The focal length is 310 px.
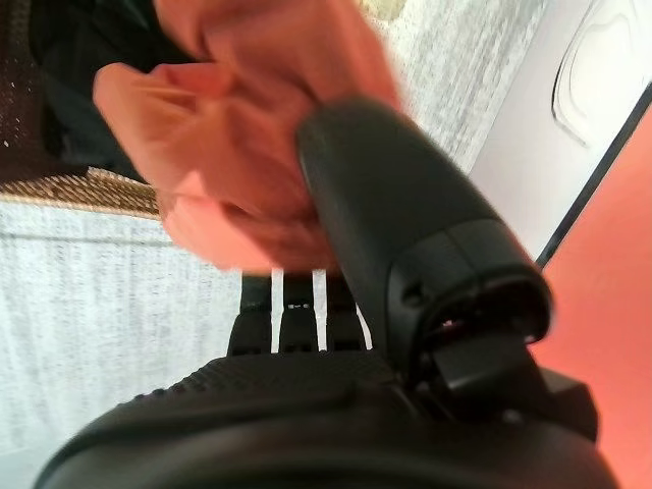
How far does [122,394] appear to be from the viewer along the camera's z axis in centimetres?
85.7

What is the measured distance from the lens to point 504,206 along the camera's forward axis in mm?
1480

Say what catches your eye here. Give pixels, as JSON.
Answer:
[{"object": "red cloth", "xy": [246, 133]}]

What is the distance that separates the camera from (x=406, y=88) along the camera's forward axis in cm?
90.1

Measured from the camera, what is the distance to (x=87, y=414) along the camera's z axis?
82.9cm

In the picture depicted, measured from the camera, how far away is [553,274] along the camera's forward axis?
72.37 inches
